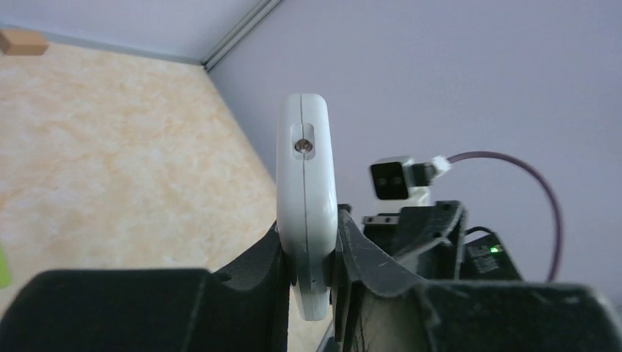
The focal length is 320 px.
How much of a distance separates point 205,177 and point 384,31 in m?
0.505

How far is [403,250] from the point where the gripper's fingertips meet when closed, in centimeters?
10.8

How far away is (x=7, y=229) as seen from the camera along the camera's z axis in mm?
341

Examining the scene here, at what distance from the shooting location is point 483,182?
0.705 m

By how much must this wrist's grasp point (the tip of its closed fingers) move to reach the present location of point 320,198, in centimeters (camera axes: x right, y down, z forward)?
(0.1, -1.3, -5.5)

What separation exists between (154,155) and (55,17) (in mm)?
253

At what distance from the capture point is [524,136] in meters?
0.657

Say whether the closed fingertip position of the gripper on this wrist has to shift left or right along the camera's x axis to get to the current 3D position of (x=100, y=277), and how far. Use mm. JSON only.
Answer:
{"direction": "left", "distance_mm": 23}

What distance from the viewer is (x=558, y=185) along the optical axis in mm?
656

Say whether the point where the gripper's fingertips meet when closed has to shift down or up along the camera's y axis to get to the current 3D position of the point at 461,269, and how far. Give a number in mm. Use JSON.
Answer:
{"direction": "down", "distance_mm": 72}

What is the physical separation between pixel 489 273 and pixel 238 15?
2.541 ft

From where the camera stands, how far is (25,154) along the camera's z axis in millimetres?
390

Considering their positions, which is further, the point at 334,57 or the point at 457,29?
the point at 334,57

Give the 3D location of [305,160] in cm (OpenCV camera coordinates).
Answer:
(-0.3, -0.5, 9.9)

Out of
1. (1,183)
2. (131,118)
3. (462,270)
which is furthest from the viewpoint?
(131,118)

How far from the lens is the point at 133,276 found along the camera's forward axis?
0.034m

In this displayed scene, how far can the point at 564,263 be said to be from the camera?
684 millimetres

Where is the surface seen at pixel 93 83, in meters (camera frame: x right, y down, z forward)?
(-0.373, -0.154, 0.525)

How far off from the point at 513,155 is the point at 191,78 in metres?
0.754

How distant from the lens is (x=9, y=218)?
346mm

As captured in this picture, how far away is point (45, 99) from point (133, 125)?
0.412 ft

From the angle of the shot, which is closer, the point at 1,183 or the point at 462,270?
the point at 462,270

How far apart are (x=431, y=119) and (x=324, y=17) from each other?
1.145ft

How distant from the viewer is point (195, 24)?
71.3cm

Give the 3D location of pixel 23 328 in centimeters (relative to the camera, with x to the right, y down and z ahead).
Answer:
(-2.8, 1.5, 3.0)

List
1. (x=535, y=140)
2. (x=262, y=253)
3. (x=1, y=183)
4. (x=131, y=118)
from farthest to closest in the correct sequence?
1. (x=535, y=140)
2. (x=131, y=118)
3. (x=1, y=183)
4. (x=262, y=253)

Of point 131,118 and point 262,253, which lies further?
point 131,118
